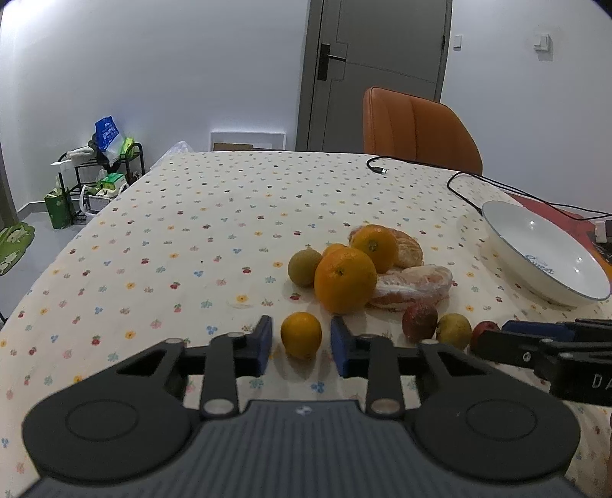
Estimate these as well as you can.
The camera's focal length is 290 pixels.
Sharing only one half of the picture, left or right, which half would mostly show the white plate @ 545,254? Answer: Right.
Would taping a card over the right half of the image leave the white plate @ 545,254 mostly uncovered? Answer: No.
